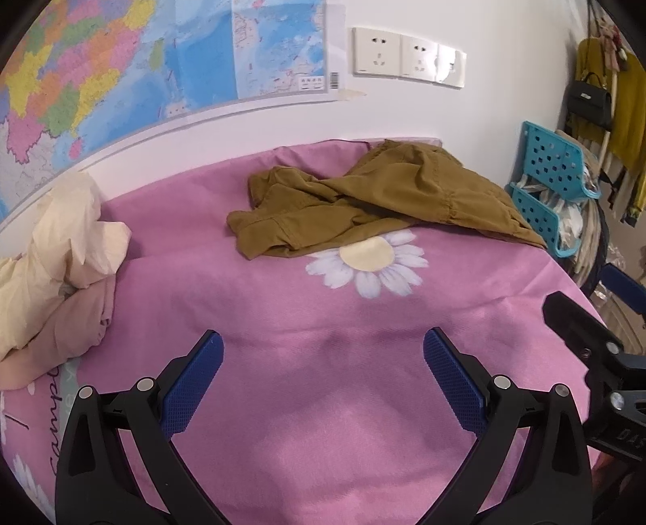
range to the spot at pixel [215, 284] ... 0.249m
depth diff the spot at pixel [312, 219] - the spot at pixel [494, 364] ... 0.098m
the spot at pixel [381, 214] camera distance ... 0.299m
